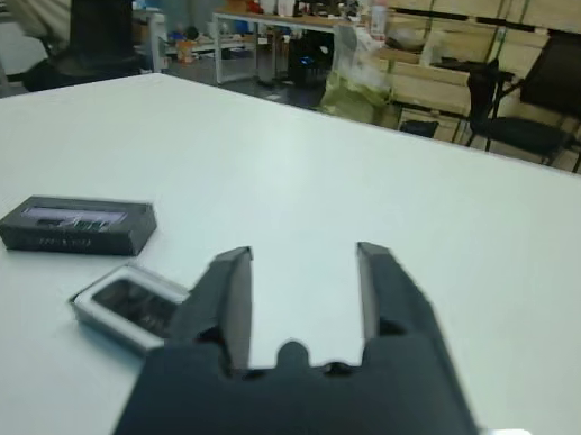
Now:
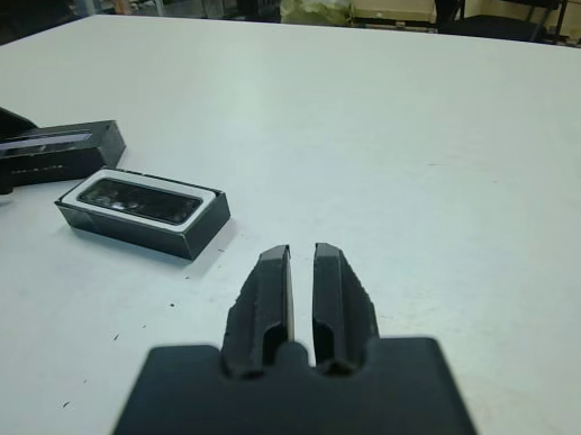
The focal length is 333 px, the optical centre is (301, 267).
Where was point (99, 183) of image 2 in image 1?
[118, 284]
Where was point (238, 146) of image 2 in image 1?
[263, 249]
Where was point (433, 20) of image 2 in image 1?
[466, 114]
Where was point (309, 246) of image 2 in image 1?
hidden
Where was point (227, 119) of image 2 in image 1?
[258, 214]
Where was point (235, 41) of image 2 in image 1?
[279, 126]
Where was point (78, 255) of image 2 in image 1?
[78, 359]
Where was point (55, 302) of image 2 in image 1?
[41, 419]
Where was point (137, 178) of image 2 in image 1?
[157, 282]
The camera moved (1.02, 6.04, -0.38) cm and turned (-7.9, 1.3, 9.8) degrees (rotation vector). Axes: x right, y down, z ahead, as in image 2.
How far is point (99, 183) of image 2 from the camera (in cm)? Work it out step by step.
Same point in image 1: (118, 284)
Lens distortion: small
With the camera's turn undone = (118, 284) rotated by (7.9, -1.3, -9.8) degrees = (111, 270)
Disparity in y = 270 - 183 = 87 px
Pixels from centre = 270 - 267 = 3 px
Depth = (focal length · move down - pixels from centre · move ahead) / disparity = (333 · 6.04 - 3 · (-0.38)) / 87 = (2011.32 - (-1.14)) / 87 = 2012.46 / 87 = 23.1 cm
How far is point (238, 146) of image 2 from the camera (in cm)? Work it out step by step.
Same point in image 1: (263, 249)
Lens distortion: small
With the camera's turn undone = (263, 249) rotated by (7.9, -1.3, -9.8) degrees = (248, 210)
Disparity in y = 210 - 146 = 64 px
Pixels from centre = 210 - 267 = -57 px
Depth = (focal length · move down - pixels from centre · move ahead) / disparity = (333 · 6.04 - (-57) · (-0.38)) / 64 = (2011.32 - 21.66) / 64 = 1989.66 / 64 = 31.1 cm
